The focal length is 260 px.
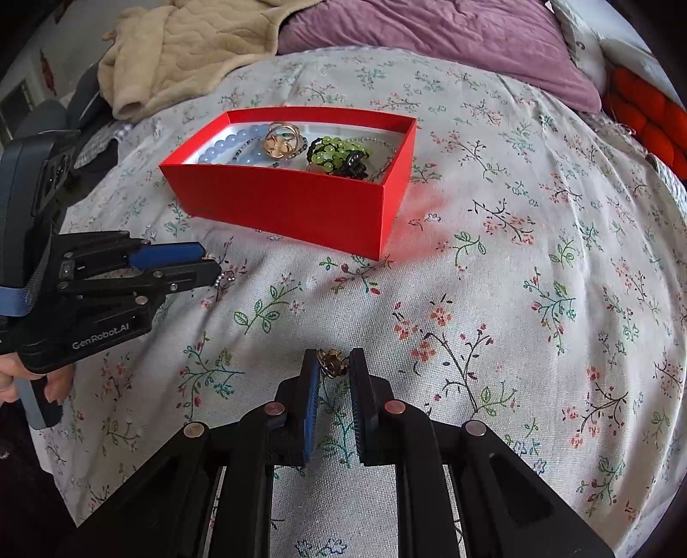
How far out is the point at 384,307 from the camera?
0.458ft

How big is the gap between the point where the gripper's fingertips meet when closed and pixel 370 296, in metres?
0.040

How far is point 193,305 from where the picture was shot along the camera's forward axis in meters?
0.153

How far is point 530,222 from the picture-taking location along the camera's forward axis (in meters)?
0.163

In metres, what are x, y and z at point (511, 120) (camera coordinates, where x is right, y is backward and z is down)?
(0.216, -0.223, -0.212)

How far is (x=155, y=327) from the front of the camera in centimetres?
14.7

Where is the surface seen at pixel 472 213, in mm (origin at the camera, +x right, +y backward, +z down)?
(100, -171, -57)

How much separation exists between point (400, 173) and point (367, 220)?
0.141 ft

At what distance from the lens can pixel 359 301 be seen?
0.467 ft

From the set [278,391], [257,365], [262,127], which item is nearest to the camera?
[278,391]

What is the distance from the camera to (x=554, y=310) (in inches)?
4.97

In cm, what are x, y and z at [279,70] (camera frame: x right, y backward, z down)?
(-9.7, -32.1, -37.1)

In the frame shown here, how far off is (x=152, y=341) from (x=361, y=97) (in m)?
0.342

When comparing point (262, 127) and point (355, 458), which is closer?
point (355, 458)

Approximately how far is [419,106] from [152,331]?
35.1 centimetres

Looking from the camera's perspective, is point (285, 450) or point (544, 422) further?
point (544, 422)

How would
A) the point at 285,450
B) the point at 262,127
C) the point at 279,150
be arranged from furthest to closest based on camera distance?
the point at 262,127 > the point at 279,150 > the point at 285,450

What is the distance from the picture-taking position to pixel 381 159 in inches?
5.85

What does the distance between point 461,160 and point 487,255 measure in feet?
0.371

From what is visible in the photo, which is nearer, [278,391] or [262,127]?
[278,391]

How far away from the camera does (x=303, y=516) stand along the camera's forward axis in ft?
0.291

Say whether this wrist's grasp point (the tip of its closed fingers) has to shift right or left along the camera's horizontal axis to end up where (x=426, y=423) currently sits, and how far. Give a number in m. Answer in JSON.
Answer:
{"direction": "right", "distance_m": 0.026}

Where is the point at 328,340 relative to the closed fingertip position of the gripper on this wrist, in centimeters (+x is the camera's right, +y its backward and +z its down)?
(-0.6, -0.4, -1.1)

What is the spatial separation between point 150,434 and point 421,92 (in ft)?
1.409

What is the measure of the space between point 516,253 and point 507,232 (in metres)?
0.019

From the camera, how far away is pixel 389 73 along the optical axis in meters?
0.275

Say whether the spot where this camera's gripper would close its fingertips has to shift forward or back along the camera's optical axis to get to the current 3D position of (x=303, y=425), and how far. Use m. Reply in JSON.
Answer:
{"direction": "back", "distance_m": 0.058}
